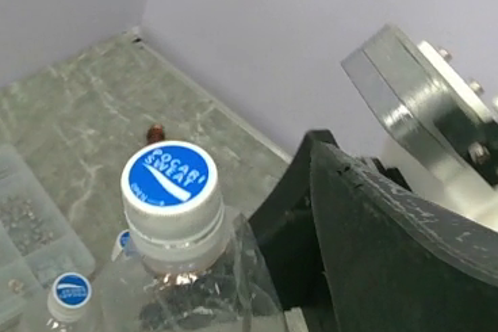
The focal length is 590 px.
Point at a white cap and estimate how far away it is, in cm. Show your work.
Pixel: (171, 197)
Opposite edges: (161, 143), (184, 260)
Size in pixels = √((184 - 161)² + (260 - 143)²) = 119 px
True size ≈ 3.6 cm
Depth = focal length × true size / size in pixels = 590 × 3.6 / 119 = 17.8 cm
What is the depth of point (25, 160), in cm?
78.2
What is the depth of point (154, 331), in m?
0.201
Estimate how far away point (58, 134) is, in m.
0.832
